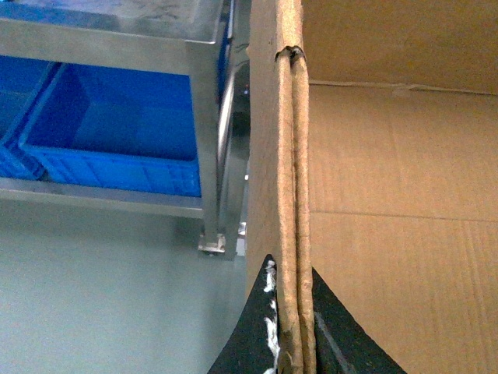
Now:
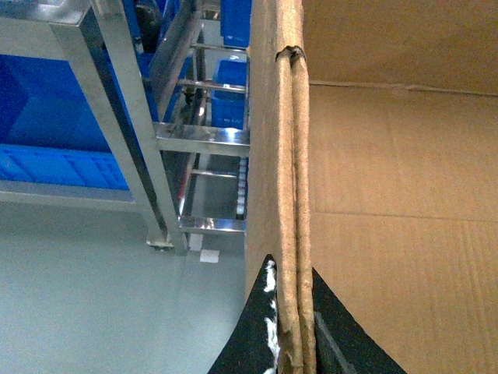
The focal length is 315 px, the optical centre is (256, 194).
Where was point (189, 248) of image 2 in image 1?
[236, 254]
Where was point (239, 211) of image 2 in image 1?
hidden
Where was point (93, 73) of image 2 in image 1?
[212, 87]
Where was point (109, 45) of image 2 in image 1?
[238, 62]
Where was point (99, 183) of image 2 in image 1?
[167, 189]
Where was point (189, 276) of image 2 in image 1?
[238, 281]
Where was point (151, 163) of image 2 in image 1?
[235, 172]
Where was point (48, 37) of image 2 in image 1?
[181, 53]
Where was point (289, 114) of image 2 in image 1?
moved
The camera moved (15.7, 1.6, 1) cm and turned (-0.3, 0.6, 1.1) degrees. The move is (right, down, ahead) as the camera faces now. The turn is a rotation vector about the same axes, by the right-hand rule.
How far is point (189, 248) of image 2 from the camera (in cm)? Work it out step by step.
Same point in image 1: (236, 254)
Lens distortion: small
Without the rotation = (236, 254) rotated by (0.3, -0.6, -1.1) degrees = (234, 253)
Disparity in x = 234 - 189 = 45 px
Pixels from centre = 234 - 256 = -22 px
Depth = (focal length × move right - pixels from centre × move ahead) / disparity = (315 × 15.7 - (-22) × 1) / 45 = (4945.5 - (-22)) / 45 = 4967.5 / 45 = 110.4 cm
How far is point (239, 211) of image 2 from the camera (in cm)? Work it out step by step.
Same point in image 1: hidden, so can't triangulate
Depth by eye ≈ 96.5 cm
